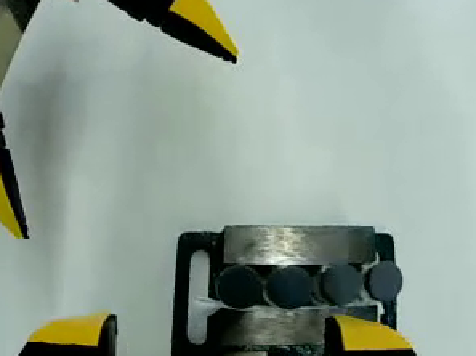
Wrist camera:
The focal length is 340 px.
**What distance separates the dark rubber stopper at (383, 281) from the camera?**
~0.132 metres

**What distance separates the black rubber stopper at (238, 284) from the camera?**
~0.142 metres

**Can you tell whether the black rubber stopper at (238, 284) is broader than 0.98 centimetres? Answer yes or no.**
Yes

